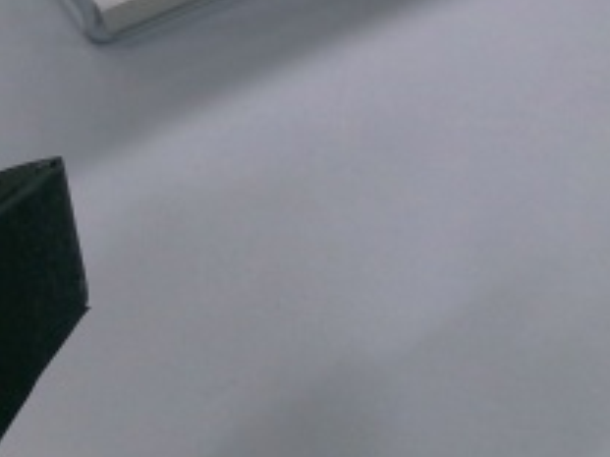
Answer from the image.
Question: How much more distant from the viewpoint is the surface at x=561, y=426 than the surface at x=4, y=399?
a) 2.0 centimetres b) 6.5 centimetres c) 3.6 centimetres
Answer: b

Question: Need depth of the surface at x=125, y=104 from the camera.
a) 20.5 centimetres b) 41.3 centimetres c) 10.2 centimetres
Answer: a

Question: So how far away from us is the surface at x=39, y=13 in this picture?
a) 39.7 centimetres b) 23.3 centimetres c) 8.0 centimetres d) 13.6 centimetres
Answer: b

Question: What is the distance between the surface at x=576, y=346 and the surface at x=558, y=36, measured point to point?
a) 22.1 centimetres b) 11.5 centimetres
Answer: b

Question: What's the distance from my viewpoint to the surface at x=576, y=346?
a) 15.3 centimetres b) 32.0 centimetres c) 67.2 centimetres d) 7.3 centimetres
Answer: a

